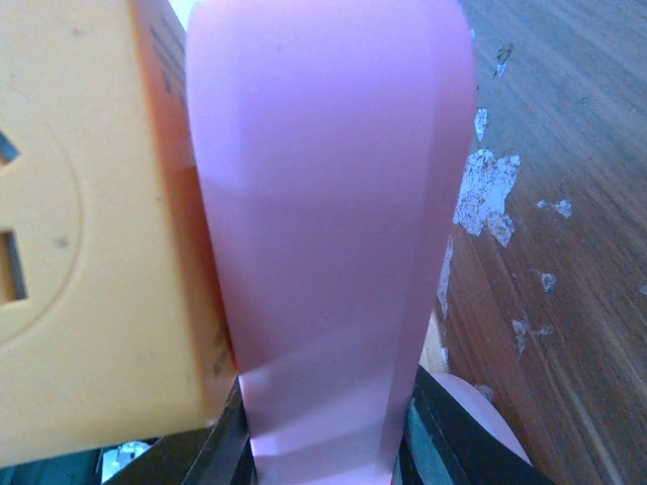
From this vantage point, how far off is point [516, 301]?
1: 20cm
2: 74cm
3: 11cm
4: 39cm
3
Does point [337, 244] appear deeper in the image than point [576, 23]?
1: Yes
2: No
2
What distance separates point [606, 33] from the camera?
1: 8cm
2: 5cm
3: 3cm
1
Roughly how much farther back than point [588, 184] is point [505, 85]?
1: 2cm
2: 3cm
2
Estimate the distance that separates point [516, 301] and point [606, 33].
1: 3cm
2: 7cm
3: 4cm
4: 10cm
2
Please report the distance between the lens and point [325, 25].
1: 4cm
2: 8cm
1
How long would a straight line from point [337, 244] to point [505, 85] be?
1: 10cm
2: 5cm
1
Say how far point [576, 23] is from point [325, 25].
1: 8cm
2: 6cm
1
